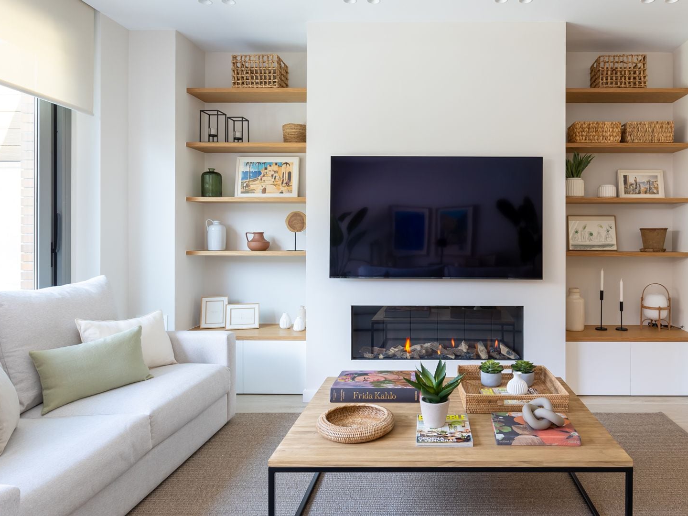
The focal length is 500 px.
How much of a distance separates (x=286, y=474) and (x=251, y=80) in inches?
108

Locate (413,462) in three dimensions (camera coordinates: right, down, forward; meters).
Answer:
(0.23, 0.66, 1.60)

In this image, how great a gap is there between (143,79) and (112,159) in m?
0.62

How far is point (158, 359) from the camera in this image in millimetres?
2746

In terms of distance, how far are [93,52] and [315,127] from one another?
4.96ft

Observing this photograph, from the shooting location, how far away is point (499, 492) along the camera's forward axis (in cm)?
209

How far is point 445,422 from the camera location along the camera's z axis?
186 centimetres

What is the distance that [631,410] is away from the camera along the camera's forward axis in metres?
3.08

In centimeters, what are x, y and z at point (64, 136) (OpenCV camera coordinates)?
(-176, -77, 332)

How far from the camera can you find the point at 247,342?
3585 millimetres

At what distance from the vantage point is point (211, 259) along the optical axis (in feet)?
13.5

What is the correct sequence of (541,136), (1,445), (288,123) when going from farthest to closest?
(288,123)
(541,136)
(1,445)

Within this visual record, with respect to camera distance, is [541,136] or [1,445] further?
[541,136]

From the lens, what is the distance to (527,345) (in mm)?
3318

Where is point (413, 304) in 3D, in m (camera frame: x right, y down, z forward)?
(0.48, 0.32, 3.39)

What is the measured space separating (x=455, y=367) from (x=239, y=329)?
1.62 metres

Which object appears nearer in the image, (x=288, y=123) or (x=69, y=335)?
(x=69, y=335)

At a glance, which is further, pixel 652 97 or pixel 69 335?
pixel 652 97

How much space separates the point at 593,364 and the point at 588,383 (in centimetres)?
14

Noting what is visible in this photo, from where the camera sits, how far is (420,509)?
6.51 feet

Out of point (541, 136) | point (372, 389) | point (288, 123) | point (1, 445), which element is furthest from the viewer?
point (288, 123)

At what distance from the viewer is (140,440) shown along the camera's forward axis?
6.57ft

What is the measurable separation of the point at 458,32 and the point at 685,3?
1375mm
